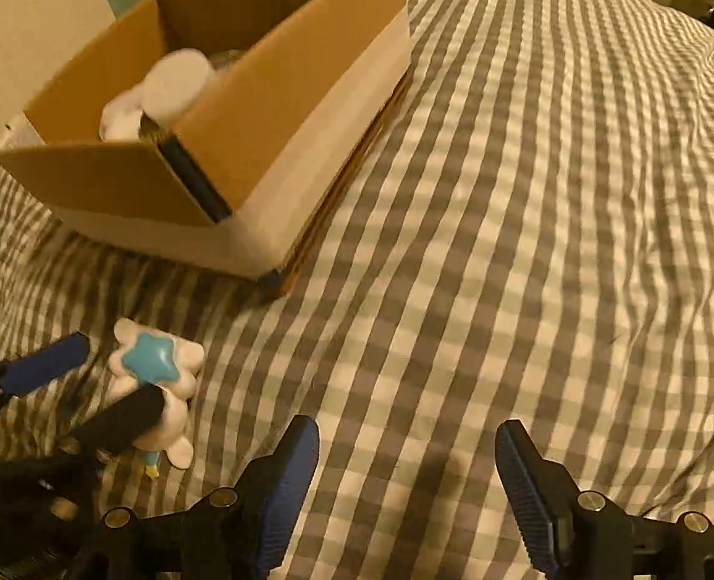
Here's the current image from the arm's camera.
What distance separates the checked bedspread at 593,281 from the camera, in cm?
15.5 cm
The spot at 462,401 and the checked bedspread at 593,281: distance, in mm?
89 mm
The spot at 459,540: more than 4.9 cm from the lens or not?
yes
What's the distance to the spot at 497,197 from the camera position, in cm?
17.3 cm
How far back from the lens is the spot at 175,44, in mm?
249 mm
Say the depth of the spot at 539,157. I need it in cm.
18.6 cm
